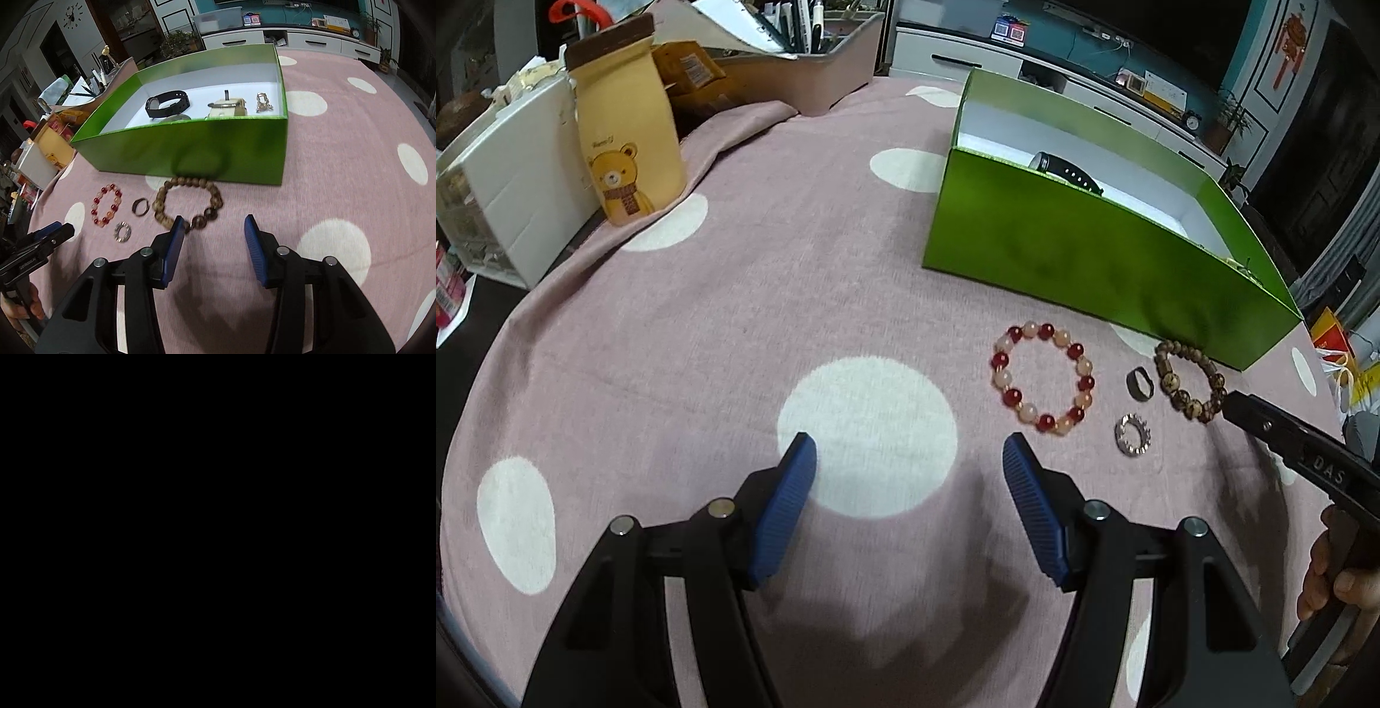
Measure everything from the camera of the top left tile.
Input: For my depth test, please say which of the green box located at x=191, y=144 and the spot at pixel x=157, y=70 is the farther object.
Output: The spot at pixel x=157, y=70 is the farther one.
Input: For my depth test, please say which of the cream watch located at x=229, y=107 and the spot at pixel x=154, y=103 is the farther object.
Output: The spot at pixel x=154, y=103 is the farther one.
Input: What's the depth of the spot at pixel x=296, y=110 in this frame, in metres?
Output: 0.191 metres, roughly.
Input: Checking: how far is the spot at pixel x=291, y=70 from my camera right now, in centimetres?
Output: Estimated at 26.3 centimetres.
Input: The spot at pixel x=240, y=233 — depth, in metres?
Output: The depth is 0.128 metres.
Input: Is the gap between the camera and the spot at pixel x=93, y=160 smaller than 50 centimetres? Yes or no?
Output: yes
